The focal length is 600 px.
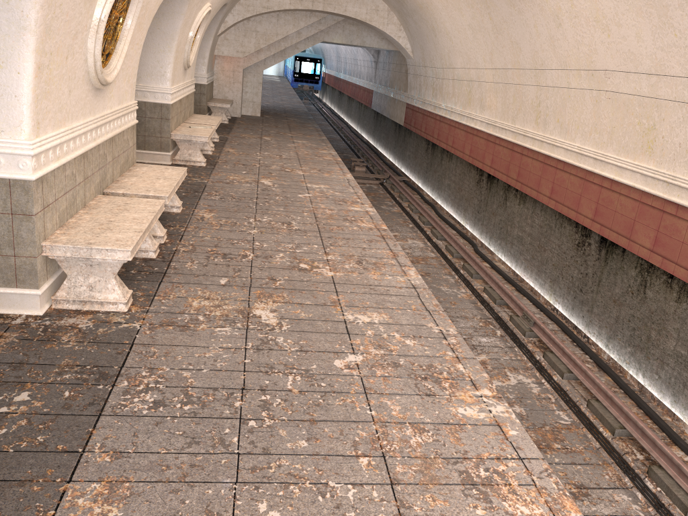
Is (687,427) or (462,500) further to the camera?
(687,427)

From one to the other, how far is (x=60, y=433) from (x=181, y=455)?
2.10 ft

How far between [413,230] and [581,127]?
4724 millimetres

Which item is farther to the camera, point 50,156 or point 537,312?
point 537,312

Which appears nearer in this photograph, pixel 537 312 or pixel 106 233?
pixel 106 233

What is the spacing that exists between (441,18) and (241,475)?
1134cm

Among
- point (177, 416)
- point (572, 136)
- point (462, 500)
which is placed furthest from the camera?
point (572, 136)

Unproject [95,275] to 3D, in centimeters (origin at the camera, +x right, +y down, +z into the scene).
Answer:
(-183, 13, 437)

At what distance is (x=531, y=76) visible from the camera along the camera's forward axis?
9.01 m

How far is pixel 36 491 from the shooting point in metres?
2.63

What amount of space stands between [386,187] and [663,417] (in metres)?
10.4

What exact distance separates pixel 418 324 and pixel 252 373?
158 cm

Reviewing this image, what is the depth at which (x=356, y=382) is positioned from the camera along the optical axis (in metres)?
3.83

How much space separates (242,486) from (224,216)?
481 centimetres

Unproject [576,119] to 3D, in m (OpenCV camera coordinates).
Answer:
(3.06, -1.83, 7.85)

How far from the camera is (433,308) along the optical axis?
5158 millimetres

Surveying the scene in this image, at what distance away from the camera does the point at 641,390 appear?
6.31 m

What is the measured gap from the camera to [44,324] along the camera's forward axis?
13.5ft

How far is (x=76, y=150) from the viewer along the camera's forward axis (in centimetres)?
485

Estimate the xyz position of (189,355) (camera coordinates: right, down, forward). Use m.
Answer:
(-1.02, 0.64, 3.92)

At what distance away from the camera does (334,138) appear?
2437 cm

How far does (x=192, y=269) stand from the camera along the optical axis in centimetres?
541

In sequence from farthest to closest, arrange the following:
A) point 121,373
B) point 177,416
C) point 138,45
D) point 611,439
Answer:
point 138,45 > point 611,439 > point 121,373 > point 177,416
